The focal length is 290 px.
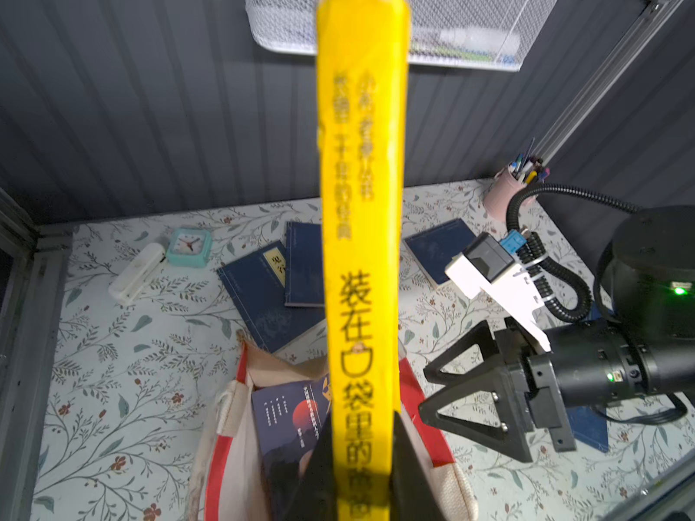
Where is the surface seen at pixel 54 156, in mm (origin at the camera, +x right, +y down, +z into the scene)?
(-452, -151, 475)

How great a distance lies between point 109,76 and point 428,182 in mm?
673

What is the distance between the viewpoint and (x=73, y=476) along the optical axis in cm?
38.8

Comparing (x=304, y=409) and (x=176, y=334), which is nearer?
(x=304, y=409)

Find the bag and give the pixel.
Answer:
[224,465]

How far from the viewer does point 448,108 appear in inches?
24.32

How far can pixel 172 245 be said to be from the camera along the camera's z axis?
0.54m

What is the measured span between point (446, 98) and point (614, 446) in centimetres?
70.3

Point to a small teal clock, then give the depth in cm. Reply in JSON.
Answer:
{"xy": [190, 245], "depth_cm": 55.0}

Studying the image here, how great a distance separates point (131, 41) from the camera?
39.2 centimetres

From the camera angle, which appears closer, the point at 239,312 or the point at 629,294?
the point at 629,294

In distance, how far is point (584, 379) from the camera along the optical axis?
0.644 ft

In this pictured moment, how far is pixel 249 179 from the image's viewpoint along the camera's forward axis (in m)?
0.62

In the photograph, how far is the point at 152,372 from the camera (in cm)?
46.1

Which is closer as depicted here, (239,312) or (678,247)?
(678,247)

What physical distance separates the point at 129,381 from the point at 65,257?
25.4 centimetres

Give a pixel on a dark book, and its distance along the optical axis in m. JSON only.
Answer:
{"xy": [291, 414], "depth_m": 0.399}

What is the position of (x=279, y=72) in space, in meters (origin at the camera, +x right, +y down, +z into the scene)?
(-0.107, -0.281, 0.471)

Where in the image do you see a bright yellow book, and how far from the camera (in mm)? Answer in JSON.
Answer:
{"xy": [362, 202], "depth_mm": 53}

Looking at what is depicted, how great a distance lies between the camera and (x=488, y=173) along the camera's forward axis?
0.85 m

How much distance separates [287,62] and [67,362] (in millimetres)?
537
